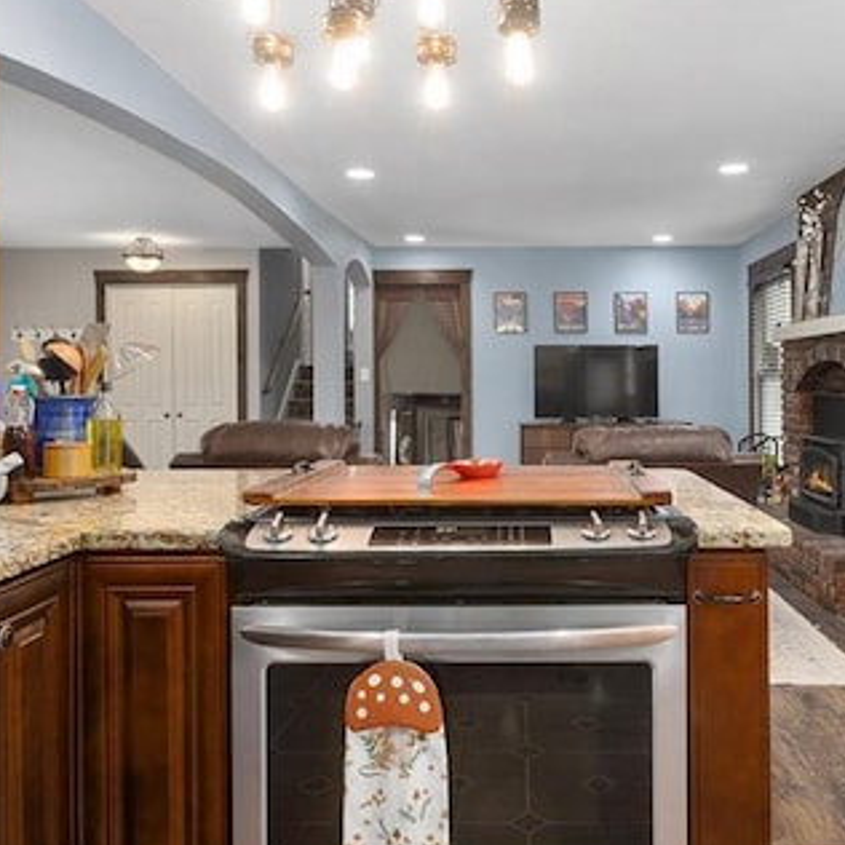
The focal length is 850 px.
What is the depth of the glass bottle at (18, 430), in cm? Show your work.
Edges: (17, 382), (22, 476)
Physical size ≈ 21.0 cm
Size in pixels = √((22 − 17)² + (476 − 382)²) = 94 px
Distance from the camera = focal length × physical size ÷ size in pixels = 850 × 21.0 ÷ 94 = 189.9 cm
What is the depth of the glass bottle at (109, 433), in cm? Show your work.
Edges: (106, 383), (106, 473)
Physical size ≈ 21.4 cm
Size in pixels = 473 − 383 = 90 px
Distance from the camera = focal length × physical size ÷ size in pixels = 850 × 21.4 ÷ 90 = 202.1 cm
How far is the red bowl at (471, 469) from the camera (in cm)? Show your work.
Edges: (447, 469), (502, 469)
Physical size ≈ 12.0 cm
Size in pixels = 502 − 447 = 55 px
Distance from the camera = focal length × physical size ÷ size in pixels = 850 × 12.0 ÷ 55 = 185.5 cm
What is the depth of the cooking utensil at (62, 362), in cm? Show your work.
Edges: (59, 336), (59, 394)
Physical size ≈ 13.8 cm
Size in pixels = 394 − 336 = 58 px
Distance from the camera = focal length × physical size ÷ size in pixels = 850 × 13.8 ÷ 58 = 202.2 cm
